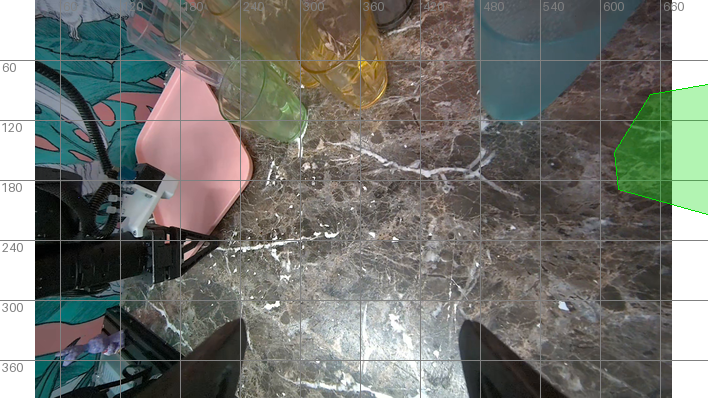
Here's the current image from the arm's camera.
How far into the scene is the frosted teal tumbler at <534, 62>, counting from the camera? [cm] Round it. 13
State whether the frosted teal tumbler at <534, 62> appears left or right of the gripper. right
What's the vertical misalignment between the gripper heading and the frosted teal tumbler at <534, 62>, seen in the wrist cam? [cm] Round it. up 10
